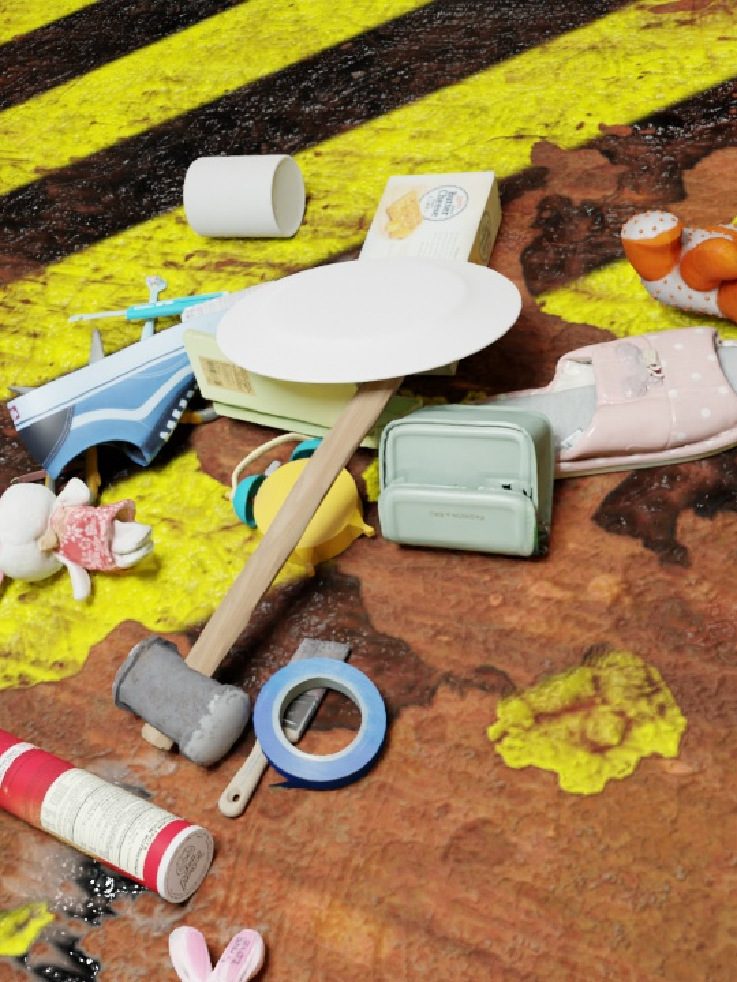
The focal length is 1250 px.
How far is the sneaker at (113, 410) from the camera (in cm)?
109.6
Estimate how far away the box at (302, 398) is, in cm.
103.0
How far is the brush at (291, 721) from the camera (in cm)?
90.0
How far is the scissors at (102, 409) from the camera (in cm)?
113.5
